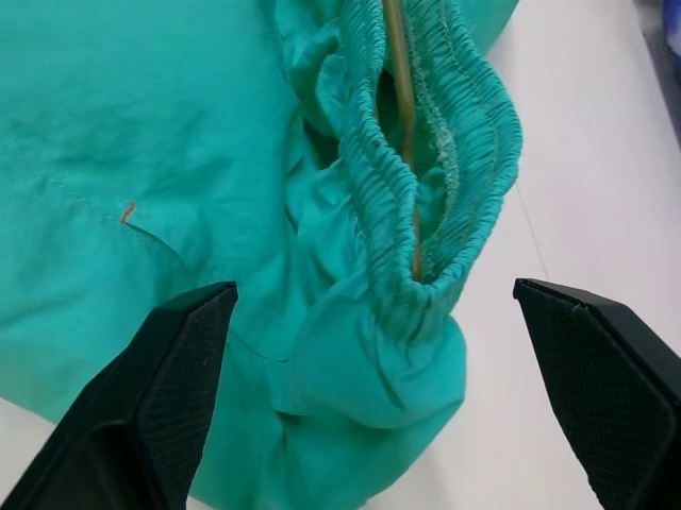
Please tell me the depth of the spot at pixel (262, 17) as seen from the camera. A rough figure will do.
0.23 meters
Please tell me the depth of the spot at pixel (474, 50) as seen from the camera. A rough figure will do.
0.11 meters
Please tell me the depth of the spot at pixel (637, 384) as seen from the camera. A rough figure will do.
0.06 meters
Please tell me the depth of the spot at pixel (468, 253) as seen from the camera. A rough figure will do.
0.10 meters
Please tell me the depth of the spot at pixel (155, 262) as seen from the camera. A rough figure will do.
0.18 meters
